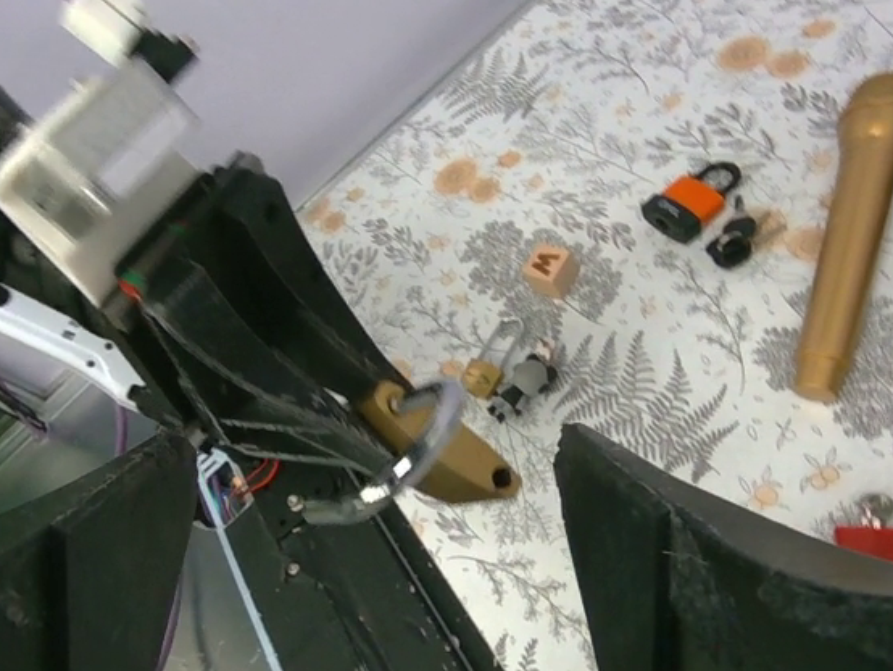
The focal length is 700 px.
The longest side of the padlock located at (682, 208) is approximately 7.6 centimetres.
In reality, the wooden cube located at (550, 268) is 4.1 centimetres wide.
The range from the camera to the padlock located at (682, 208) is 51.6 centimetres.
The picture puts the wooden cube located at (550, 268) at a depth of 54.1 centimetres.
The real-world distance between the padlock located at (682, 208) and the wooden cube located at (550, 268) is approximately 10.5 centimetres.
